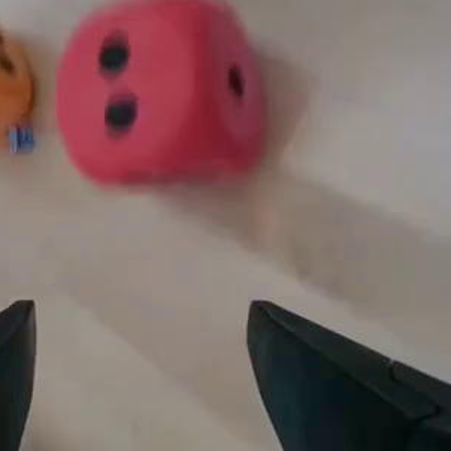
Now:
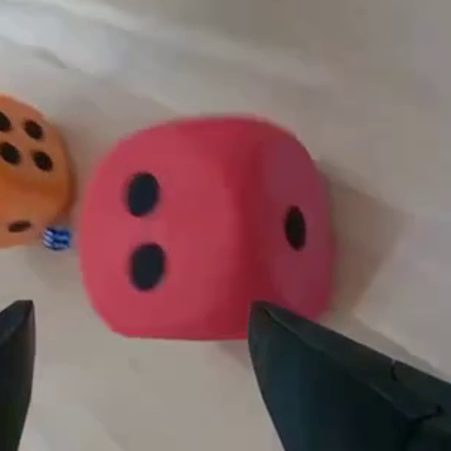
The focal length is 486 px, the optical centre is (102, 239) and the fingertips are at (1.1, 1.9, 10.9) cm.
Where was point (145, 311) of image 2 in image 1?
[121, 155]
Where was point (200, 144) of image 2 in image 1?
[160, 9]
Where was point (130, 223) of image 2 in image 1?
[105, 81]
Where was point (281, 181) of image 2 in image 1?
[224, 41]
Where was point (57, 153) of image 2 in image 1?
[17, 57]
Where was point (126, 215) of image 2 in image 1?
[100, 76]
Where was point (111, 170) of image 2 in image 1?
[87, 38]
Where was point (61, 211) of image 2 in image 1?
[25, 112]
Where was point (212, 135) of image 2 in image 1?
[169, 2]
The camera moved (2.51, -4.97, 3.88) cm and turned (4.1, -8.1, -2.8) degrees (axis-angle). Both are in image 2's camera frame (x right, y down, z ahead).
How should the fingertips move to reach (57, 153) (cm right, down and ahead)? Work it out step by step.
In image 1: (17, 57)
Lens distortion: small
Without the rotation = (17, 57) rotated by (-4.1, 8.1, 2.8) degrees = (96, 96)
Parallax in y = 96 - 153 = -57 px
Pixels from centre = 96 - 239 = -143 px
Depth = (focal length * move down - pixels from centre * move ahead) / parallax = (486 * (-4.97) - (-143) * 3.88) / (-57) = (-2415.42 - (-554.84)) / (-57) = -1860.58 / (-57) = 32.6 cm
Right of the camera = (x - centre x) * depth / focal length = (57 - 102) * 32.6 / 486 = -3.0 cm
Down from the camera = (y - centre y) * depth / focal length = (153 - 239) * 32.6 / 486 = -5.8 cm
From the fingertips = (right, down, depth) - fingertips = (-3.0, -5.8, 32.6) - (1.1, 1.9, 10.9) = (-4.1, -7.7, 21.7) cm
Would closing now pinch that exact spot? no
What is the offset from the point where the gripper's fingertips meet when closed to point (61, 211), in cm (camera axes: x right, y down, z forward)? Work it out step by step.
In image 1: (25, 112)
Lens distortion: small
Without the rotation = (25, 112) rotated by (-4.1, 8.1, 2.8) degrees = (100, 148)
Parallax in y = 148 - 211 = -63 px
Pixels from centre = 148 - 239 = -91 px
Depth = (focal length * move down - pixels from centre * move ahead) / parallax = (486 * (-4.97) - (-91) * 3.88) / (-63) = (-2415.42 - (-353.08)) / (-63) = -2062.34 / (-63) = 32.7 cm
Right of the camera = (x - centre x) * depth / focal length = (61 - 102) * 32.7 / 486 = -2.8 cm
Down from the camera = (y - centre y) * depth / focal length = (211 - 239) * 32.7 / 486 = -1.9 cm
From the fingertips = (right, down, depth) - fingertips = (-2.8, -1.9, 32.7) - (1.1, 1.9, 10.9) = (-3.9, -3.8, 21.8) cm
Would closing now pinch that exact spot? no
